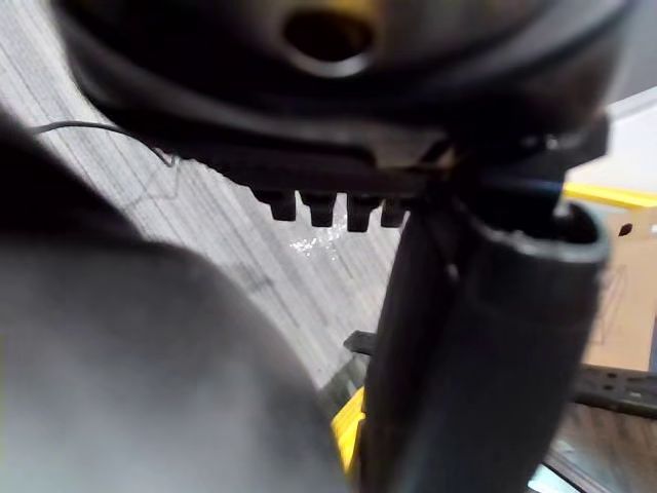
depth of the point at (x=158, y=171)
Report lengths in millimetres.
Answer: 622 mm
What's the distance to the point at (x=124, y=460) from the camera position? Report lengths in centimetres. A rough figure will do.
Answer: 5 cm
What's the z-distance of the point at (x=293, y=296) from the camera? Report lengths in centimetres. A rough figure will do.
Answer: 76 cm
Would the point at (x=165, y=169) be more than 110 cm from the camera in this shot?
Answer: No
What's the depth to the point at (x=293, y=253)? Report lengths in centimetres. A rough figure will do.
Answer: 77 cm
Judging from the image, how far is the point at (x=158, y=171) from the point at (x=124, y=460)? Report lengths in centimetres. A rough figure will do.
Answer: 70 cm
